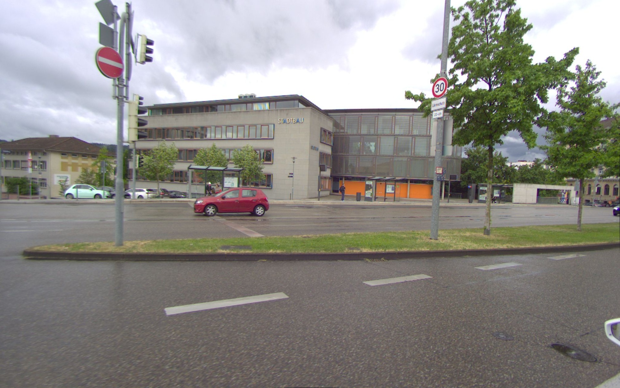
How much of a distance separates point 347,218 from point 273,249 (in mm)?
9813

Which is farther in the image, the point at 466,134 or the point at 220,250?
the point at 466,134

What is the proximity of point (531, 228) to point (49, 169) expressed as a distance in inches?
3099

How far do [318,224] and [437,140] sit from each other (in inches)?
228

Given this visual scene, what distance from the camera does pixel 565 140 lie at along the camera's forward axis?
14.2 m

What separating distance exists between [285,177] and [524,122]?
112 ft

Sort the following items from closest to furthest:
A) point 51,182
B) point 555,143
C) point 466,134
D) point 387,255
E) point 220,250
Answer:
point 220,250, point 387,255, point 466,134, point 555,143, point 51,182

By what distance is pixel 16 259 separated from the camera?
5.85 m

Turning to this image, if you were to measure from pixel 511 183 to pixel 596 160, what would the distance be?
141ft

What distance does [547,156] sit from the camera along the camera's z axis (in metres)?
14.6

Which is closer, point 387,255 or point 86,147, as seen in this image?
point 387,255

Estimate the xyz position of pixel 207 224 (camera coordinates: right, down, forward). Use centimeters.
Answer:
(-399, 102, 1209)

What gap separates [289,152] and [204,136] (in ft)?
46.4

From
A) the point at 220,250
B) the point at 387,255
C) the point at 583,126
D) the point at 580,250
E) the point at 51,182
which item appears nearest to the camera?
the point at 220,250

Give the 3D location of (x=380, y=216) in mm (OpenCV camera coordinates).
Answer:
(3921, 1131, 18342)

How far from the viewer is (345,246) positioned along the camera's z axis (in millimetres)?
7918

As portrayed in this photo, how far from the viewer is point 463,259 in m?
7.42

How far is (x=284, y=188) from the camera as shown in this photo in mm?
42271

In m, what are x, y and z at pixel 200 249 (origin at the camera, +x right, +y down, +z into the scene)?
(-2.46, 1.12, 6.98)

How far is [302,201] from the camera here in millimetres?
29102

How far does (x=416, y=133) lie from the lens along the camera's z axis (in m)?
50.1

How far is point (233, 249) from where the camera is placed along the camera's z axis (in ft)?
23.1
